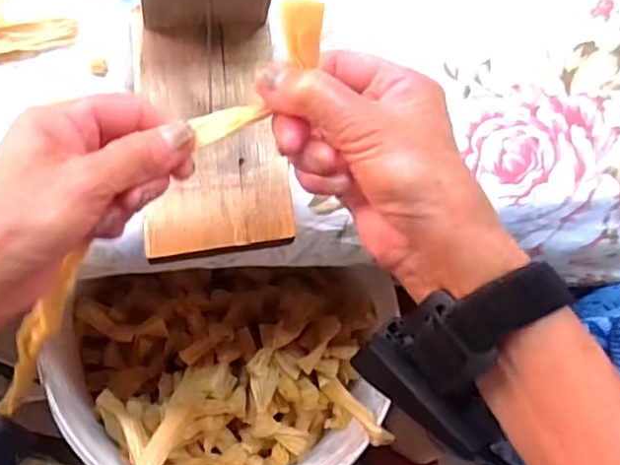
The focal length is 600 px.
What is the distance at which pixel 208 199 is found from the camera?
0.34 meters

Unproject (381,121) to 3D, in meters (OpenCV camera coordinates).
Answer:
(0.028, -0.046, 0.255)

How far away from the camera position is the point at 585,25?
1.360ft

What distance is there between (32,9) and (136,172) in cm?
18.4

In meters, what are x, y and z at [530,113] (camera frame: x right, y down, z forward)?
(0.131, -0.072, 0.391)

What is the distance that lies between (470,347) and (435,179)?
68mm

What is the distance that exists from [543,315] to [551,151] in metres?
0.16

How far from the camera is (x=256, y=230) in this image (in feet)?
1.11

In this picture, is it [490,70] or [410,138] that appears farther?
[490,70]

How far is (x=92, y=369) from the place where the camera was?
509mm

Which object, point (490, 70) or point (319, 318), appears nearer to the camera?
point (490, 70)

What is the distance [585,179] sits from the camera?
386mm

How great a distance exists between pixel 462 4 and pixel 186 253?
0.24 metres

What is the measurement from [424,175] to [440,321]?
0.06 metres

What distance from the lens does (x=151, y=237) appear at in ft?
1.06

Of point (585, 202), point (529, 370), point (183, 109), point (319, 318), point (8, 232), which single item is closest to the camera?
point (8, 232)

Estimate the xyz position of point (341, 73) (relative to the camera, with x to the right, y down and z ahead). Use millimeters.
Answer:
(13, -74, 285)

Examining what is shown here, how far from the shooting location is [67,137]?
235 millimetres

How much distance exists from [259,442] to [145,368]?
115 millimetres

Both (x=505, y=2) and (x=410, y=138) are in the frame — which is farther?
(x=505, y=2)

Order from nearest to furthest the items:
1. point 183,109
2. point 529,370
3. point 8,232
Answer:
point 8,232, point 529,370, point 183,109

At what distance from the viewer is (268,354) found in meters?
0.47

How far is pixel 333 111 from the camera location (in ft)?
0.82
